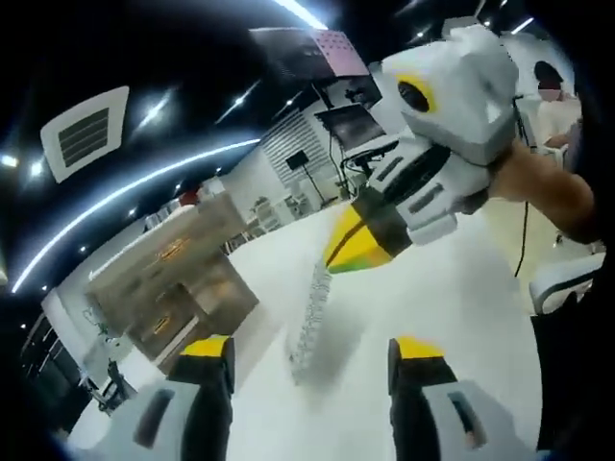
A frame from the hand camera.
[request] Distance of the surface at (258, 406) from the lens, in inches? Roughly is fine. Tell me briefly.
[reply] About 6 in from the camera.
[request] What's nearer the camera in this picture, the surface at (311, 238) or the surface at (295, 206)? Answer in a sentence.
[reply] Pretty sure it's the surface at (311, 238).
[request] How much distance separates the camera from the surface at (283, 378), in inches? Roughly is fine. Tell me briefly.
[reply] Somewhere near 7 in.
[request] Which one's nearer, the surface at (326, 386) or the surface at (219, 217)? Answer in a sentence.
[reply] Pretty sure it's the surface at (326, 386).
[request] I'd like the distance from the camera to the surface at (185, 131). I need it in inches. Roughly is fine. Answer in a sentence.
[reply] I'd estimate 102 in.
[request] How far apart, point to point, are the surface at (326, 386) and the surface at (258, 406), in inches? Roughly is fine. Tell me briefly.
[reply] Just about 3 in.
